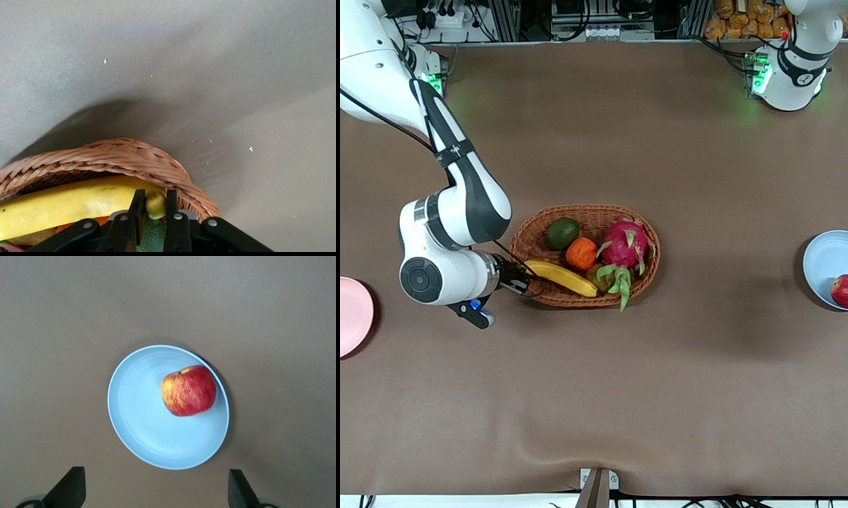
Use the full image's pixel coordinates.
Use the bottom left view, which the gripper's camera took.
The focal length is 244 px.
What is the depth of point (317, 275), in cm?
28.5
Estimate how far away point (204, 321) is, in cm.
34.3
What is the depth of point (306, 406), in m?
0.32
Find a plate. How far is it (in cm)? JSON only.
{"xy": [145, 427], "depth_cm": 41.2}
